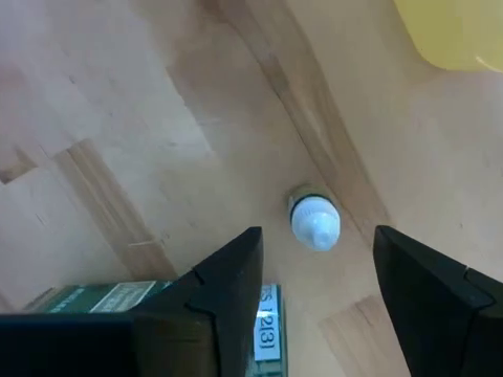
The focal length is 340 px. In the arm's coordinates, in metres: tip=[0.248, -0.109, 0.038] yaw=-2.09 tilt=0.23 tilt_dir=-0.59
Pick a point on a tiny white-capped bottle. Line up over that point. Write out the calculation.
Tiny white-capped bottle: at (313, 222)
Going straight down, the gripper lands at: (324, 241)
Error right in the picture ≈ -0.003 m
Error up in the picture ≈ 0.006 m
Picture right, in the arm's axes = (cos(yaw), sin(yaw)) = (cos(-2.09), sin(-2.09)) = (-0.496, -0.868)
Picture up, in the arm's axes = (-sin(yaw), cos(yaw)) = (0.868, -0.496)
Move = error right × picture right + error up × picture up = -0.003 × (-0.496, -0.868) + 0.006 × (0.868, -0.496) = (0.007, 0.000) m
Goal = tip + move = (0.248, -0.109) + (0.007, 0.000) = (0.255, -0.109) m
Length of the move = √(0.007² + 0.000²) = 0.007 m
Lined up before moving (within 0.02 m)? 0.007 < 0.02, so yes
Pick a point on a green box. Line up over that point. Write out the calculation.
Green box: at (118, 298)
Going straight down, the gripper lands at: (324, 241)
Error right in the picture ≈ -0.082 m
Error up in the picture ≈ -0.031 m
Picture right, in the arm's axes = (cos(yaw), sin(yaw)) = (cos(-2.09), sin(-2.09)) = (-0.496, -0.868)
Picture up, in the arm's axes = (-sin(yaw), cos(yaw)) = (0.868, -0.496)
Move = error right × picture right + error up × picture up = -0.082 × (-0.496, -0.868) + (-0.031) × (0.868, -0.496) = (0.014, 0.087) m
Goal = tip + move = (0.248, -0.109) + (0.014, 0.087) = (0.262, -0.022) m
Length of the move = √(0.014² + 0.087²) = 0.088 m
Lined up before moving (within 0.02 m)? 0.088 ≥ 0.02, so no
